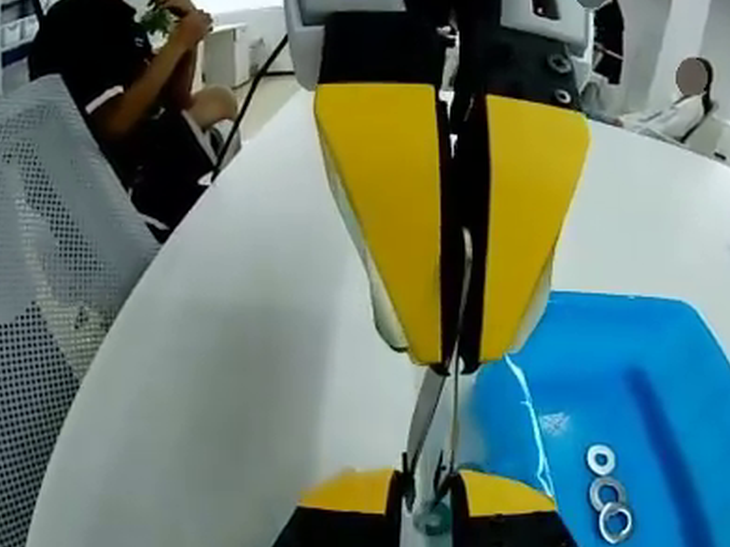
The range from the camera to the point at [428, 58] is 7 cm.
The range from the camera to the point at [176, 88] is 81 cm.
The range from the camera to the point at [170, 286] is 24 cm.
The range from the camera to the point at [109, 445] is 15 cm.
